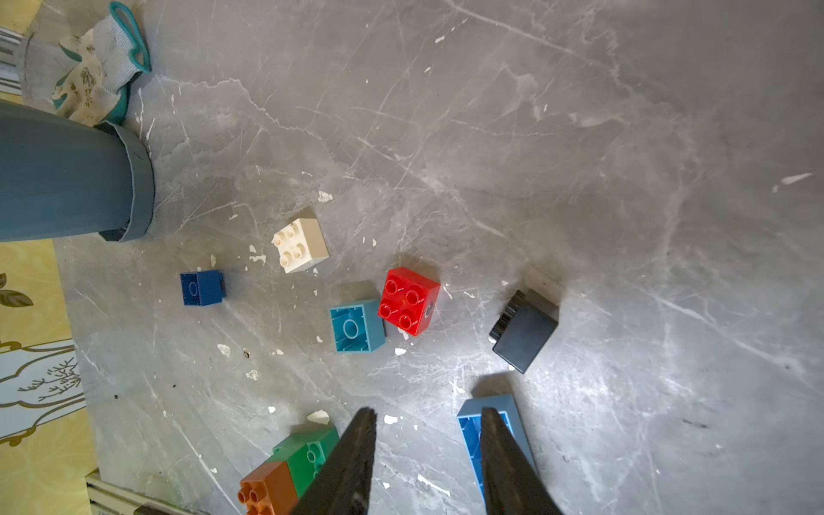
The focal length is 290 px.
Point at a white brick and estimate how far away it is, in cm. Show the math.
Position in the image: (300, 246)
Edges: (278, 251), (323, 236)
Apparent size = sqrt((323 - 278)^2 + (251 - 236)^2) = 47 px
Physical size: about 3.8 cm
Depth = focal length * physical size / apparent size = 290 * 3.8 / 47 = 23.4 cm
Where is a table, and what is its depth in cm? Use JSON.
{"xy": [534, 133], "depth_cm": 16.9}
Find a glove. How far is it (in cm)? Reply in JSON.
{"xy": [101, 66], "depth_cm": 33.2}
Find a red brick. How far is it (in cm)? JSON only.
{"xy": [407, 300], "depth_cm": 18.5}
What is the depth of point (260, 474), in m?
0.220
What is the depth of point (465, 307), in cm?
19.4
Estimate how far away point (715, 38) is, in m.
0.134
